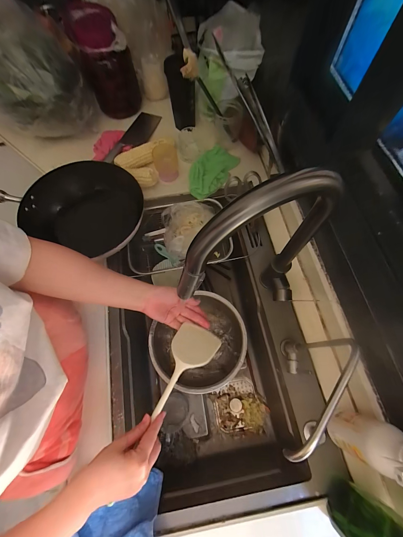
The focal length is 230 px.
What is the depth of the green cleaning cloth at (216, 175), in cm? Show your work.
Opposite edges: (224, 149), (193, 196)
Real size ≈ 17.5 cm
Size in pixels = √((224 - 193)² + (196 - 149)²) = 56 px
Distance from the camera = focal length × real size / size in pixels = 230 × 17.5 / 56 = 71.9 cm
